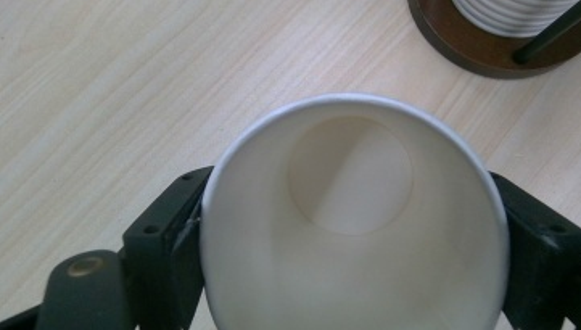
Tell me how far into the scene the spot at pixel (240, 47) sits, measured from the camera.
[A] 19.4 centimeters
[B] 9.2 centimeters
[A] 19.4 centimeters
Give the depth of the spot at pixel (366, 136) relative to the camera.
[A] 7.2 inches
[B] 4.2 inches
[B] 4.2 inches
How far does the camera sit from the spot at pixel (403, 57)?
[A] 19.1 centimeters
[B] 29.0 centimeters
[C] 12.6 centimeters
[A] 19.1 centimeters
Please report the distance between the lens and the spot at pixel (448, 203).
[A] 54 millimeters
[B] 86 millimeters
[B] 86 millimeters
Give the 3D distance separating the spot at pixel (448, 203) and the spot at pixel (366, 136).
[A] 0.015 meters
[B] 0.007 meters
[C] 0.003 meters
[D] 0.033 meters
[D] 0.033 meters
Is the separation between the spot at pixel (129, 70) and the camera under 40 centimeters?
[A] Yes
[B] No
[A] Yes
